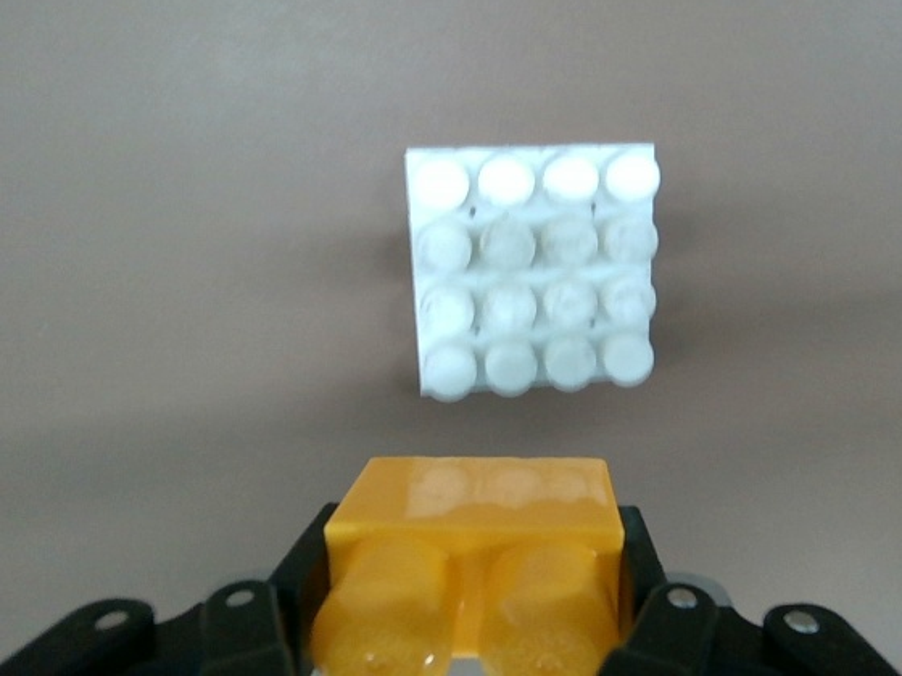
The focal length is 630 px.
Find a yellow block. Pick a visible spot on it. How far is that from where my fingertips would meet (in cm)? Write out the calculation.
Where the fingertips would meet: pixel (481, 532), depth ≈ 16.4 cm
Yellow block: pixel (485, 559), depth ≈ 12.4 cm
Ahead = object depth − fingertip depth = 12.4 − 16.4 = -4.0 cm
Right of the fingertips ≈ 0.3 cm
Down from the fingertips ≈ -1.0 cm
Distance = √(ahead² + right² + down²) = √((-4.0)² + 0.3² + (-1.0)²) = 4.1 cm
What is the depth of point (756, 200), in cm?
34.7
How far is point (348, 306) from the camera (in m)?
0.33
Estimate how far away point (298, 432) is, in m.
0.34
